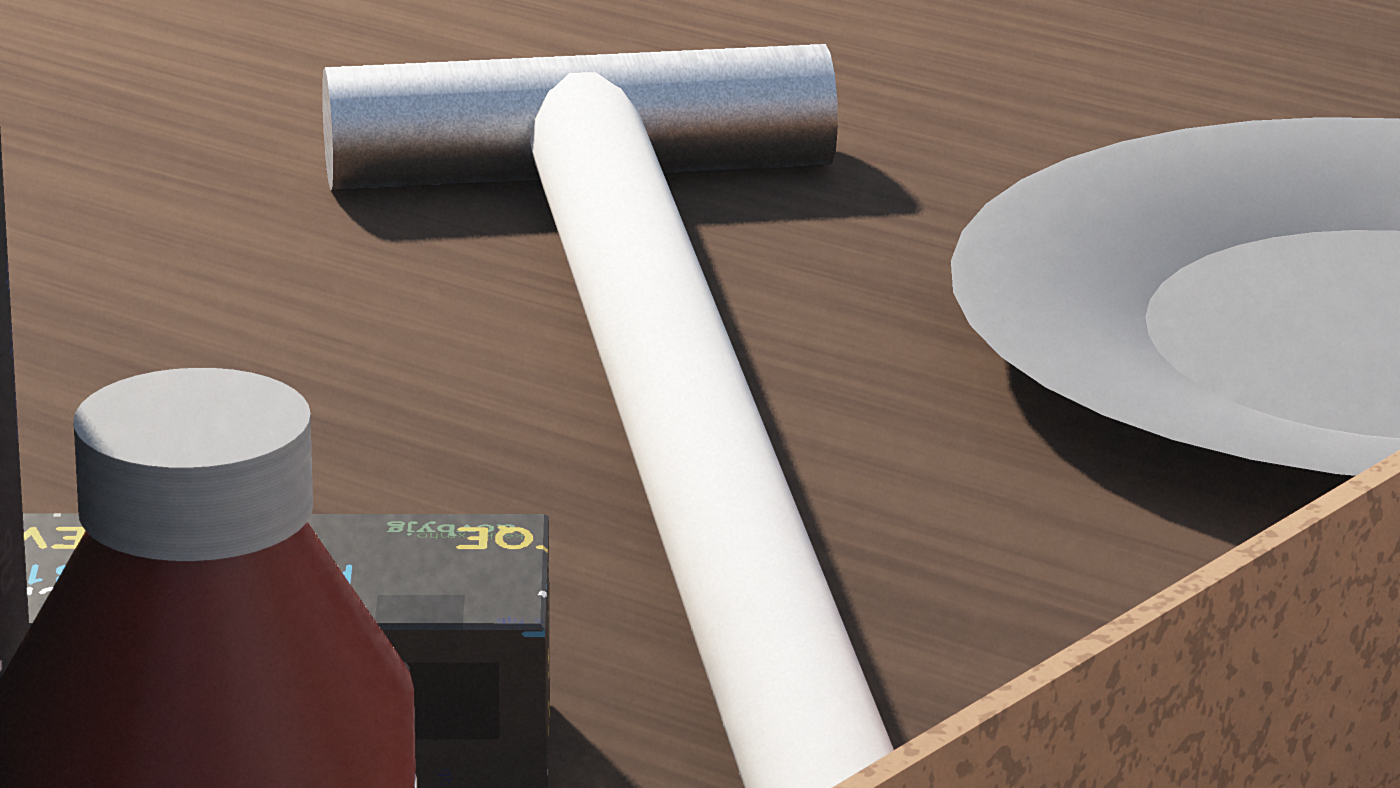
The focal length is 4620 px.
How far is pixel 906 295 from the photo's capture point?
0.96m

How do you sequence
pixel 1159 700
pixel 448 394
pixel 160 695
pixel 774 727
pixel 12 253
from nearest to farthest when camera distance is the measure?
pixel 160 695
pixel 1159 700
pixel 774 727
pixel 448 394
pixel 12 253

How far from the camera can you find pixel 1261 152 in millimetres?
997

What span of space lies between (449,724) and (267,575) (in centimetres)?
16.8

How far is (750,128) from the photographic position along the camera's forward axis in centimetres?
100.3

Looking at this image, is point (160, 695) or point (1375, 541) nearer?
point (160, 695)

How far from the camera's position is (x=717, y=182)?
1.01 m

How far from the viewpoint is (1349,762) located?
722 mm

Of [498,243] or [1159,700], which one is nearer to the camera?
[1159,700]

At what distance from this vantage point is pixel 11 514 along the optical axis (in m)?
0.62

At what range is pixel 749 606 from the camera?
776 mm

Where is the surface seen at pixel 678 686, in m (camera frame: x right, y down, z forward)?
(-0.004, 0.051, 0.801)

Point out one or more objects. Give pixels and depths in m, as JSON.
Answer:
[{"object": "hammer", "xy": [659, 335], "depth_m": 0.875}]

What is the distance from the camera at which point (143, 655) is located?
1.908 ft

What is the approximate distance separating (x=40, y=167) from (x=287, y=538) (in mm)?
442

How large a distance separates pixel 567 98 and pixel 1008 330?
0.13 metres

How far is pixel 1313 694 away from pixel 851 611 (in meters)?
0.14

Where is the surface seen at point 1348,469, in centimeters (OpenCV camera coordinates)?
(11.9, 1.4, 85.0)
